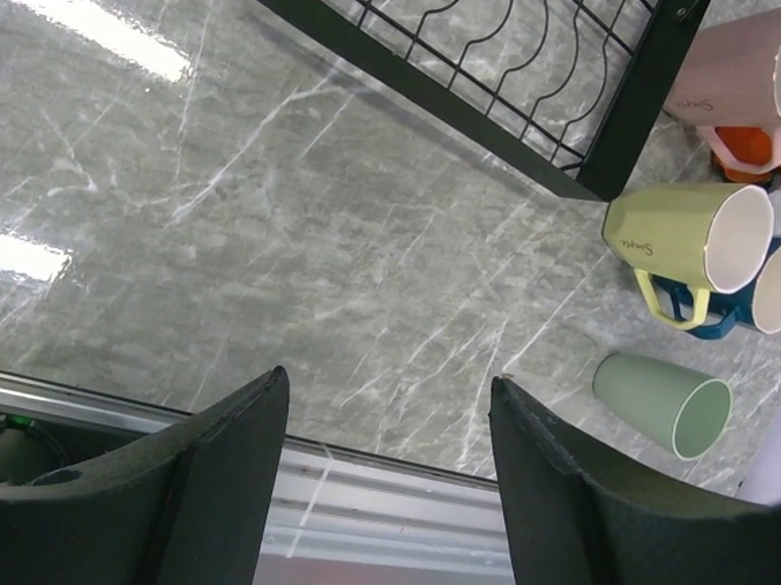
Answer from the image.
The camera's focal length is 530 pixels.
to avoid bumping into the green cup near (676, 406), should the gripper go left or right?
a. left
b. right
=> a
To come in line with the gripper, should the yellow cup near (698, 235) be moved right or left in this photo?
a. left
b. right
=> a
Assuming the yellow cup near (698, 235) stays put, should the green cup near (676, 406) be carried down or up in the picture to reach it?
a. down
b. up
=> b
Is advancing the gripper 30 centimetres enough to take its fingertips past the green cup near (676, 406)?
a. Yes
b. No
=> a
